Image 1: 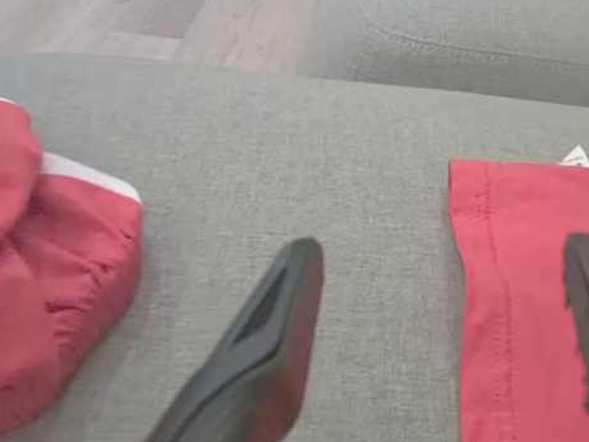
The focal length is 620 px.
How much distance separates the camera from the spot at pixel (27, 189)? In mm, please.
211
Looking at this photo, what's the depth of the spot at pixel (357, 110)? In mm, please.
352
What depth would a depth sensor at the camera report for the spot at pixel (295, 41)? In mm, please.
1259
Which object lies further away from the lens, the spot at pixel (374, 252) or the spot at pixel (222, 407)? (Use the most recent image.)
spot at pixel (374, 252)
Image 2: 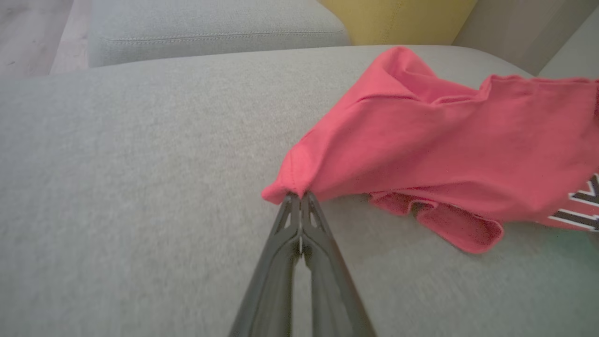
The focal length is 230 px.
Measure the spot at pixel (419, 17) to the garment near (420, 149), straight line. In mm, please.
581
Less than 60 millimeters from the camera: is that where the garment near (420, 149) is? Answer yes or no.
no
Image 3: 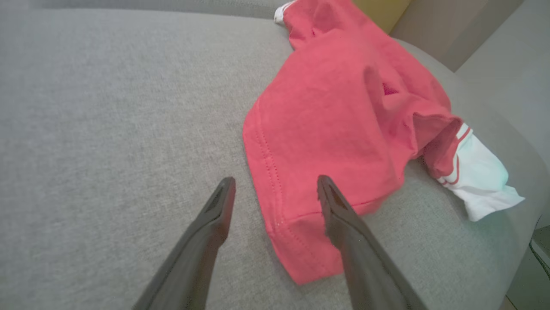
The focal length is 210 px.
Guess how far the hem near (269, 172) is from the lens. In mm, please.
137
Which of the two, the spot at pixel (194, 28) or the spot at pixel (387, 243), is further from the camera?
spot at pixel (194, 28)
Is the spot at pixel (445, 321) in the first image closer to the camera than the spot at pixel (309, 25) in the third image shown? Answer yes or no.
yes
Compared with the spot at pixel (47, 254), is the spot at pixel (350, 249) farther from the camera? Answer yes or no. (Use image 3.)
no
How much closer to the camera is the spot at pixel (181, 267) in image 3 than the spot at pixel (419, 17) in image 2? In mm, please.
465
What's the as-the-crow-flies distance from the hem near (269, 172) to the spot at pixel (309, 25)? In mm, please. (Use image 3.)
239
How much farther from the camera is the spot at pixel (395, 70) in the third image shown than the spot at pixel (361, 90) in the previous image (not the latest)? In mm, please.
117
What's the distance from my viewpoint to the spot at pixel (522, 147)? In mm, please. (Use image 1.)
320
